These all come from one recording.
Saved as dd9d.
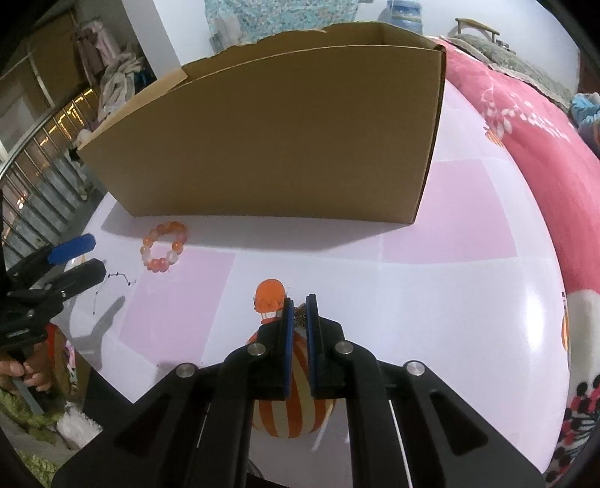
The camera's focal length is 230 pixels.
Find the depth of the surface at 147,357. 13.2 centimeters
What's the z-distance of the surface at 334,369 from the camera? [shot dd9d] 7.0 centimeters
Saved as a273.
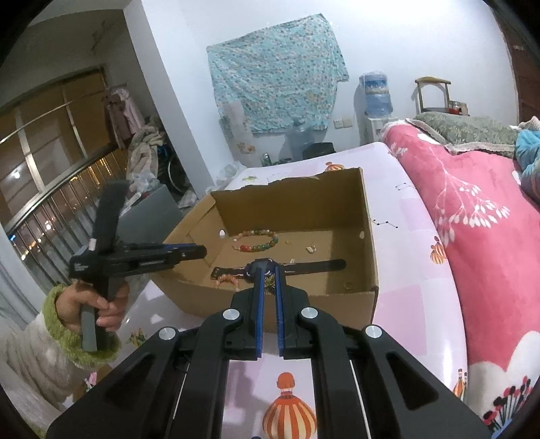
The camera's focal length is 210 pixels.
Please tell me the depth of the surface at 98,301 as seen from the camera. 16.0 centimeters
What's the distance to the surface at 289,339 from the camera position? 7.0 centimeters
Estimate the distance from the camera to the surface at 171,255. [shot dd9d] 17.8 centimeters
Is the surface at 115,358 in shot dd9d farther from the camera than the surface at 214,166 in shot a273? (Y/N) N
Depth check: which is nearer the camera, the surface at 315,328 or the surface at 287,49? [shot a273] The surface at 315,328
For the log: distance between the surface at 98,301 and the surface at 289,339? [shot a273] 21.9 centimeters
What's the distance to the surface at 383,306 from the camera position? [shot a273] 21.7 centimeters
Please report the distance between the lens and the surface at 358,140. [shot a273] 179.5 centimeters
